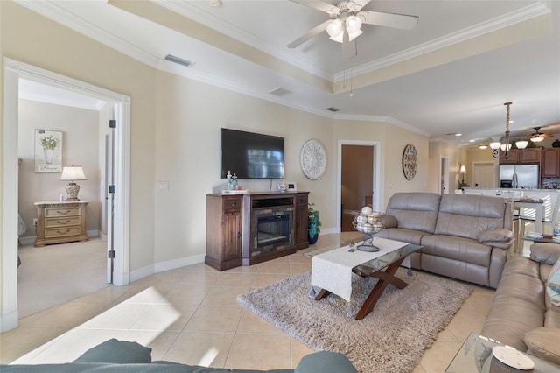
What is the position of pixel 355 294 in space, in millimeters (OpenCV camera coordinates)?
(775, 1107, 2539)

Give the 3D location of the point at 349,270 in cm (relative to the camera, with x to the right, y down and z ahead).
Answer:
(57, 69, 202)

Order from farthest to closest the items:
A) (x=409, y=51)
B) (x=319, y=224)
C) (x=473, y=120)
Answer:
(x=473, y=120) > (x=319, y=224) > (x=409, y=51)

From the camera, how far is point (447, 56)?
123 inches

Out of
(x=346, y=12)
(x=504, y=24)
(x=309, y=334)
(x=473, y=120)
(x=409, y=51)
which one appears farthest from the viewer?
(x=473, y=120)

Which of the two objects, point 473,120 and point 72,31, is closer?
point 72,31

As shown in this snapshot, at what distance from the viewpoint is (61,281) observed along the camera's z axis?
2.86 metres

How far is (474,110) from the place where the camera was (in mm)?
5336

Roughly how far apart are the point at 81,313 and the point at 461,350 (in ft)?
9.35

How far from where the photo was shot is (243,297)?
2504 millimetres

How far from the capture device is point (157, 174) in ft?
10.5

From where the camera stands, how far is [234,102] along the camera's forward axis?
3963 millimetres

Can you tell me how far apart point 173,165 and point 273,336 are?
8.09 ft

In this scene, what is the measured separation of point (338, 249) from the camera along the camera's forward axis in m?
2.55

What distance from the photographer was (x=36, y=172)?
461cm

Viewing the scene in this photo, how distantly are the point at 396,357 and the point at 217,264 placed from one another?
2.36 m

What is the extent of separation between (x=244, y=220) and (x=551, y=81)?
16.7 feet

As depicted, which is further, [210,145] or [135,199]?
[210,145]

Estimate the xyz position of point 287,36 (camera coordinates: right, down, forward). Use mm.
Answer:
(92, -1853, 3061)

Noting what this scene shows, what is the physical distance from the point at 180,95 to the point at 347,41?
2238 mm

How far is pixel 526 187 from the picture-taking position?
25.7 feet

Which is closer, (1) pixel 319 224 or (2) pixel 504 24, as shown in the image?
(2) pixel 504 24

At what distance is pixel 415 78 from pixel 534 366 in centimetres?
363
